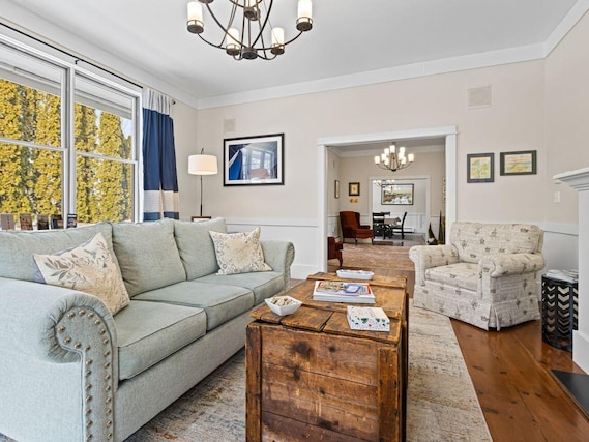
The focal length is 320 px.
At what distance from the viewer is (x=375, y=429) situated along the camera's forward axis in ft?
3.71

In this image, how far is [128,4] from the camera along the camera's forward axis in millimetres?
2796

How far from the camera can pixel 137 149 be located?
4237 mm

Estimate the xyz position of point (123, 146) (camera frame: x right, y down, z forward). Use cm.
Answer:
(-226, -98, 409)

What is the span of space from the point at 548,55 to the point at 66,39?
5.08 meters

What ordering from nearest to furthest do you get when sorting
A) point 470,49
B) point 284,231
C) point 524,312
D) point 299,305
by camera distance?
point 299,305 → point 524,312 → point 470,49 → point 284,231

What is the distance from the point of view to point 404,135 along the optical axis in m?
4.10

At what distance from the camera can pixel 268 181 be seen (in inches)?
190

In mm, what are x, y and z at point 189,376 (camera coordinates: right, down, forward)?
(-545, 807, 1621)

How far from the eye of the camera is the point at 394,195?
12.5m

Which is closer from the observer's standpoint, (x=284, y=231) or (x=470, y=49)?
(x=470, y=49)

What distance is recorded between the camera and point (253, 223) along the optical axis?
493 centimetres

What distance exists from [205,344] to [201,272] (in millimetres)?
940

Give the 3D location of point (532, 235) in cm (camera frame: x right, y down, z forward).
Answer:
(218, 13, 296)

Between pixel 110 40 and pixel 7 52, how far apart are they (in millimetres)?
938

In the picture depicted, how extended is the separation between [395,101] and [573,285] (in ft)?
9.17

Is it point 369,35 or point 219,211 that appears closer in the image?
point 369,35

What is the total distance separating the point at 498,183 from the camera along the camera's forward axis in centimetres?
374

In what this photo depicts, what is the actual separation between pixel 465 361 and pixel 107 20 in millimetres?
4257

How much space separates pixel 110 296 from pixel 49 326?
22.7 inches

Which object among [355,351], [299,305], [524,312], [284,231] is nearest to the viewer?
[355,351]

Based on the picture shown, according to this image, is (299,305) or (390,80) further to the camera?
(390,80)

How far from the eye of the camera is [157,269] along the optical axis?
2.22 meters
